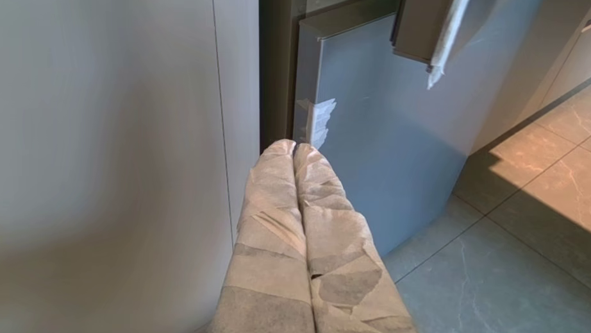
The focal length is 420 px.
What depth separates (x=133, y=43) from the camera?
1.511 feet

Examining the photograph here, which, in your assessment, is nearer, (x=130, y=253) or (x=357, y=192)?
(x=130, y=253)

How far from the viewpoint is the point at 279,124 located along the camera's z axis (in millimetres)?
700

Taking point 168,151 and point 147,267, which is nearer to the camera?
point 168,151

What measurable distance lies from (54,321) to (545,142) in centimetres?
174.8

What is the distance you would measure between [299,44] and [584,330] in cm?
111.0

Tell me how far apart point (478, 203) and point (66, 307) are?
1.268 meters

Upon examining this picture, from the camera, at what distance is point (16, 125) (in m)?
0.423

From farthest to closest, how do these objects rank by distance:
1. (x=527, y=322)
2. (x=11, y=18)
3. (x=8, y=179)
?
(x=527, y=322) → (x=8, y=179) → (x=11, y=18)

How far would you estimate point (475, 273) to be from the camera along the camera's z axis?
4.148ft

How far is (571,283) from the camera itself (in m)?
1.271

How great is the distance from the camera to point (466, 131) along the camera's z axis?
108.5 centimetres

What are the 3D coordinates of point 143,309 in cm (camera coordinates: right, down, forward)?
(-28.8, 26.8, 76.9)

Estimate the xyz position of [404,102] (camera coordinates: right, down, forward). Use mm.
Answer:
(187, -114, 779)

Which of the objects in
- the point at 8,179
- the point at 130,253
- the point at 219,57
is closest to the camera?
the point at 8,179

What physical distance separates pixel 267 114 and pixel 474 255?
0.899 metres

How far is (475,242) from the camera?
1342mm

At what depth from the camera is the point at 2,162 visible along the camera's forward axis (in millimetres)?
434

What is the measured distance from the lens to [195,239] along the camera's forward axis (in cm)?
74.8

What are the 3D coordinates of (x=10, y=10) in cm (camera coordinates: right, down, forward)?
(-25.7, -14.0, 36.2)

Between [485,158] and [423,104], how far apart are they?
90.9 centimetres

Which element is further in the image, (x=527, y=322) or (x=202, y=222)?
(x=527, y=322)

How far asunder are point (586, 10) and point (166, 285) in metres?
1.459
